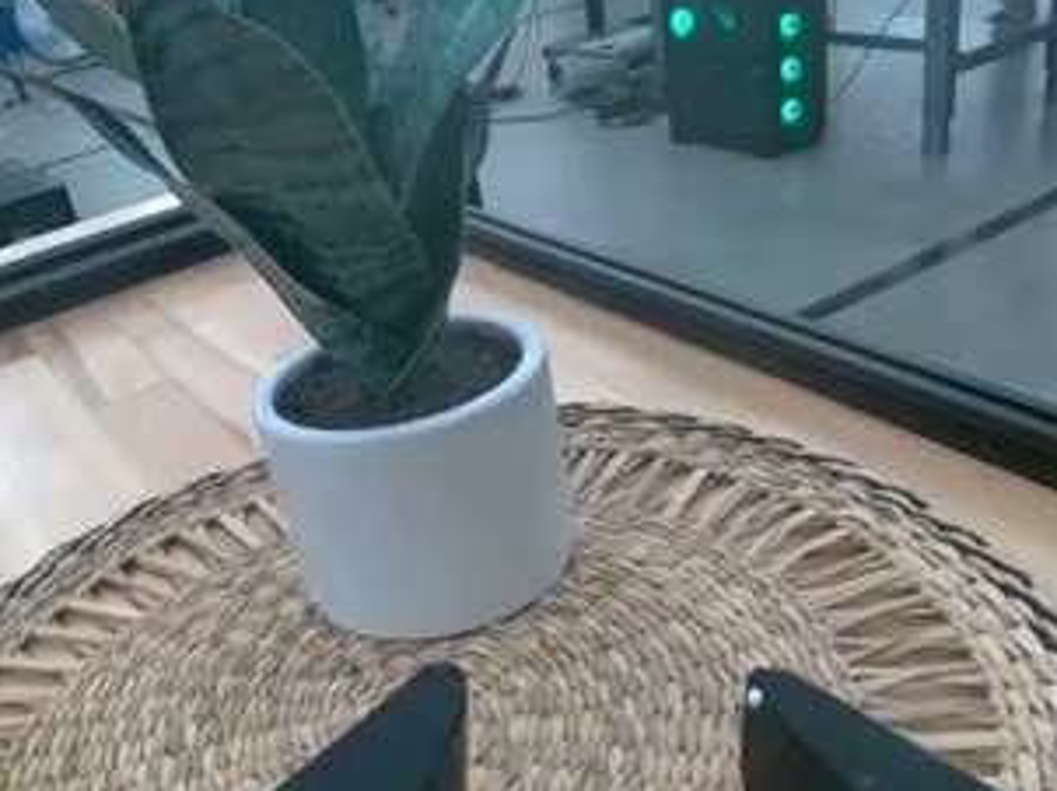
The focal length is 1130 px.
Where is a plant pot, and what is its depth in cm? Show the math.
Pixel: (414, 474)
Edge pixels: (286, 513), (560, 453)
Apparent span = sqrt((560 - 286)^2 + (513 - 453)^2) = 280 px
Physical span ≈ 9.0 cm
Distance from the camera = focal length * physical span / apparent span = 1130 * 9.0 / 280 = 36.3 cm
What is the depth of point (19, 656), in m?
0.40
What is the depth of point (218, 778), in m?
0.33
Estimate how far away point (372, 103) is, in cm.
30.1
